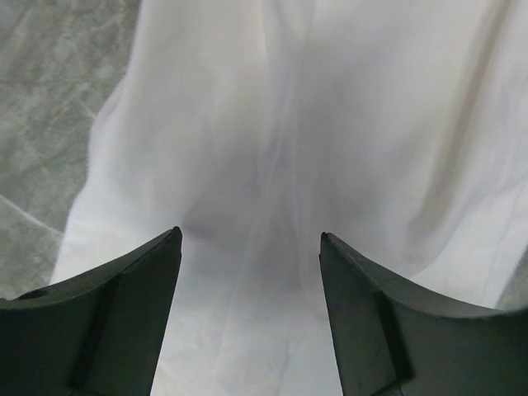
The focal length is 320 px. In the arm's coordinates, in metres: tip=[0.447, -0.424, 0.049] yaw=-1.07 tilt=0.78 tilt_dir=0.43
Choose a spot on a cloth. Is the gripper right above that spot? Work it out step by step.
Cloth: at (262, 125)
Where the gripper would land: (248, 227)
Offset right in the image ≈ 0.007 m
Offset up in the image ≈ 0.054 m
Image right, in the arm's axes = (cos(yaw), sin(yaw)) = (cos(-1.07), sin(-1.07)) = (0.480, -0.877)
Image up, in the arm's axes = (-sin(yaw), cos(yaw)) = (0.877, 0.480)
Move = offset right * image right + offset up * image up = 0.007 * (0.480, -0.877) + 0.054 * (0.877, 0.480) = (0.051, 0.020) m
New position = tip + move = (0.447, -0.424) + (0.051, 0.020) = (0.498, -0.404) m
Distance to move = sqrt(0.051^2 + 0.020^2) = 0.055 m
Lined up (within 0.02 m)? 0.055 >= 0.02, so no
